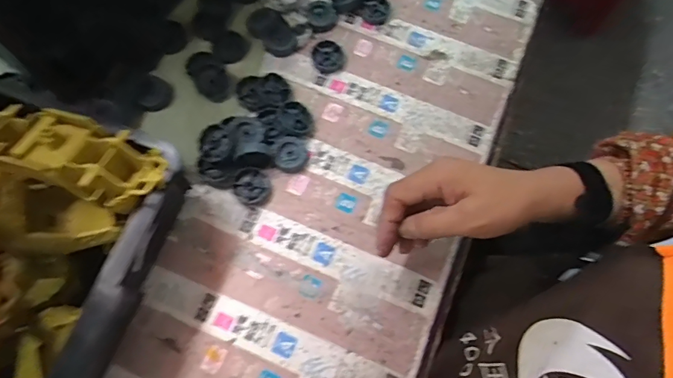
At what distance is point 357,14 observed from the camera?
1.740 ft

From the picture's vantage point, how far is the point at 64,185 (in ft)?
1.15

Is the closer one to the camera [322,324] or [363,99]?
[322,324]

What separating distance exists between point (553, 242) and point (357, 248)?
187 mm

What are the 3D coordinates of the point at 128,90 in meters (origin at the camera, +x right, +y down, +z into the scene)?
(-0.228, -0.108, 0.485)

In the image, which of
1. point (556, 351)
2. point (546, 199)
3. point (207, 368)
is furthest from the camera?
point (207, 368)

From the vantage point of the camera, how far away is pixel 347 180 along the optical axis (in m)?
0.48

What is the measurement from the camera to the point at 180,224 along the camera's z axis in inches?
17.85

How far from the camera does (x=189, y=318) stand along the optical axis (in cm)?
42.8

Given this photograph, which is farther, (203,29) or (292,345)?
(203,29)

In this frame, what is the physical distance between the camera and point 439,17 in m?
0.54

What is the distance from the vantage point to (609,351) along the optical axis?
281 millimetres

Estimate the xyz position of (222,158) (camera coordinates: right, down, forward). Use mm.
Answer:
(-117, -32, 453)

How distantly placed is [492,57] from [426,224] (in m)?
0.27

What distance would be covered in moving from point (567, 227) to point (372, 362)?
220 millimetres

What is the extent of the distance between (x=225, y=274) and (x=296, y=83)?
0.23m

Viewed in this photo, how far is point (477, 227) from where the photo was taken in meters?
0.34

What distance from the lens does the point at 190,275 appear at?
0.44 meters

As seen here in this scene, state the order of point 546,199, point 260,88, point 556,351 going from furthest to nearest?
point 260,88 → point 546,199 → point 556,351

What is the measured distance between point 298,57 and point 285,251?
23.0cm

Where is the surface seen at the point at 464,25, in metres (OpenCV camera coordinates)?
(0.155, -0.199, 0.539)
